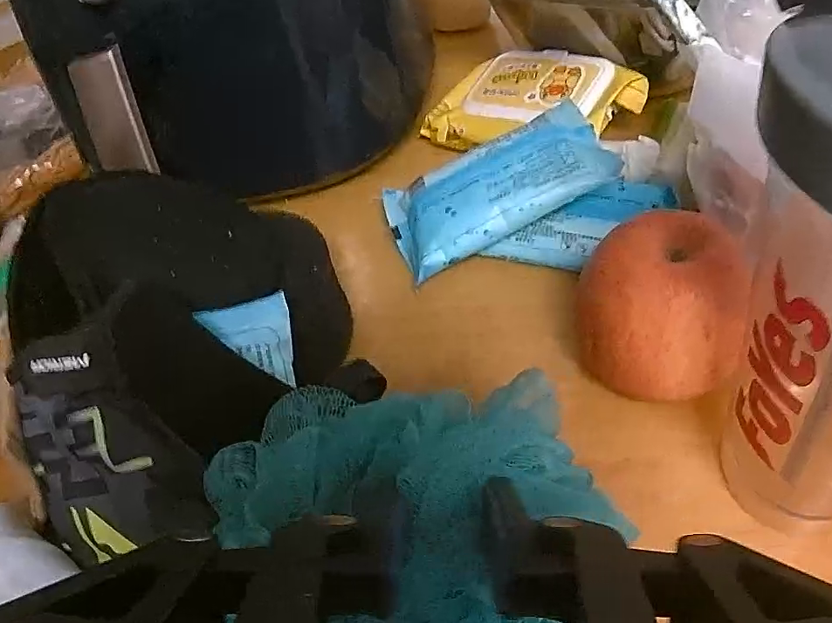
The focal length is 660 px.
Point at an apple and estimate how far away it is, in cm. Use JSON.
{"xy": [662, 308], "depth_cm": 22.8}
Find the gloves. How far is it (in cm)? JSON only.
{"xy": [107, 430], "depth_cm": 21.4}
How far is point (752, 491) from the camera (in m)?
0.212
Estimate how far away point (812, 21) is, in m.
0.119
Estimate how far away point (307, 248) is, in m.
0.288
